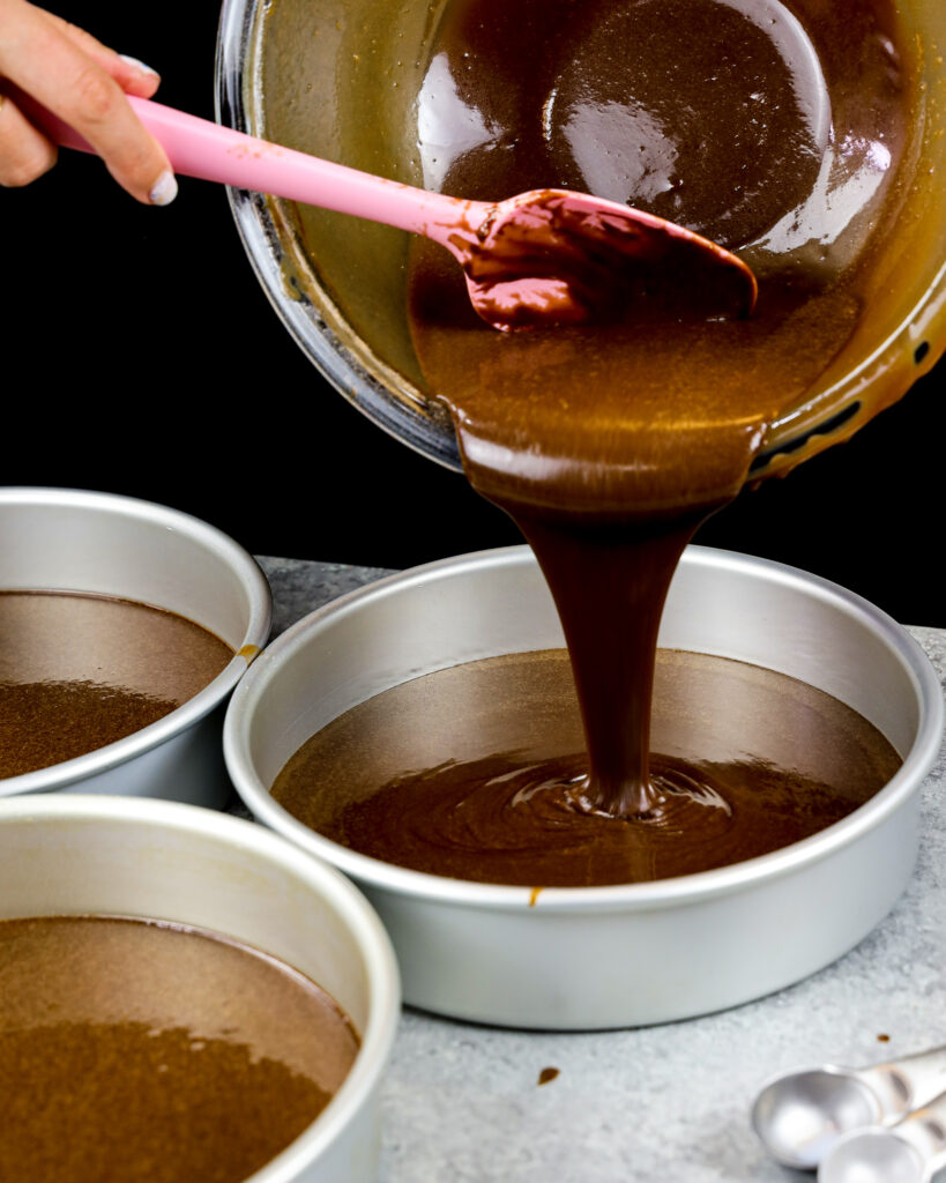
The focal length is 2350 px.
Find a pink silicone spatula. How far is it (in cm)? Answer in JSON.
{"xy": [485, 239], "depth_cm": 73.9}
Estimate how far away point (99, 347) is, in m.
1.00
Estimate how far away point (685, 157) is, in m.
0.76
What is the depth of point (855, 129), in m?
0.74
